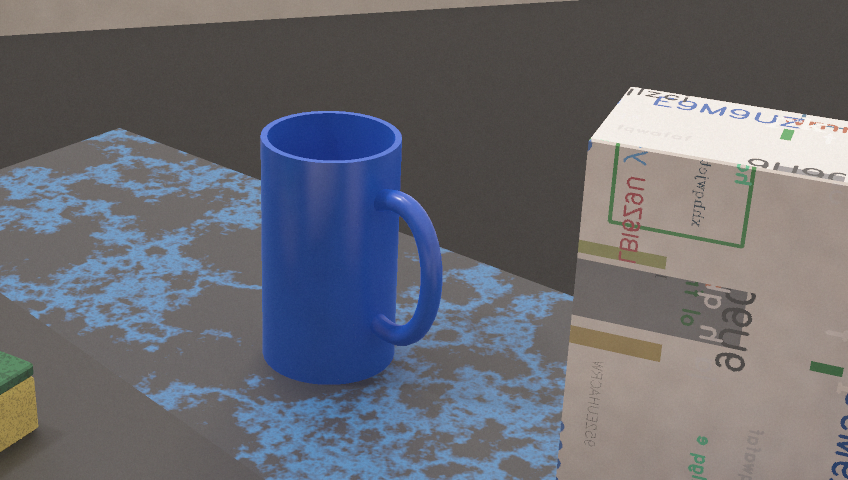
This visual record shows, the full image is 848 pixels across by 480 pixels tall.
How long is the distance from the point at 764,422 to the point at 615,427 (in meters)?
0.053

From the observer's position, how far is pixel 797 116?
1.644 ft

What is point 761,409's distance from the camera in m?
0.490

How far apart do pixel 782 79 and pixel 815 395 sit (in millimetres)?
3235

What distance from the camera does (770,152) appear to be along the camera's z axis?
469mm

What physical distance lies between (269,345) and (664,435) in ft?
0.804

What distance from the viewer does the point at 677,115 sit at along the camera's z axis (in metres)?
0.497

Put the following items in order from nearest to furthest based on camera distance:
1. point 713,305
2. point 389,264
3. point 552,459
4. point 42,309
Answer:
point 713,305 → point 552,459 → point 389,264 → point 42,309

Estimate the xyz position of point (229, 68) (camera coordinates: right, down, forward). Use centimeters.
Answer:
(-47.5, -41.9, 349.6)

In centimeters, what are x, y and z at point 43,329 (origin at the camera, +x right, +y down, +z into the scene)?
(-19.1, 4.5, 71.7)

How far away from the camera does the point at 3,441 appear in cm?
61.6

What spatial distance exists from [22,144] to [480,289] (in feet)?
7.892

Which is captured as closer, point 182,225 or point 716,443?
point 716,443

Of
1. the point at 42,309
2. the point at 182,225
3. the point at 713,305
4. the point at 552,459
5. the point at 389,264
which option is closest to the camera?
the point at 713,305

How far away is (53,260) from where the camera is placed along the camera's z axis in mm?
790

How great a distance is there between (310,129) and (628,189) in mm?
251

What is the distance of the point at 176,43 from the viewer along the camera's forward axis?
143.81 inches

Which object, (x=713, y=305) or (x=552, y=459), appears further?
(x=552, y=459)

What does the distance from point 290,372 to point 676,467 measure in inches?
9.21

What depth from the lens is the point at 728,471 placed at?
0.505 m

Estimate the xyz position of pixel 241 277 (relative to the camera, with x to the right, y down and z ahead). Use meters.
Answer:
(-0.100, 0.020, 0.781)

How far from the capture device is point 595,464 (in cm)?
52.4
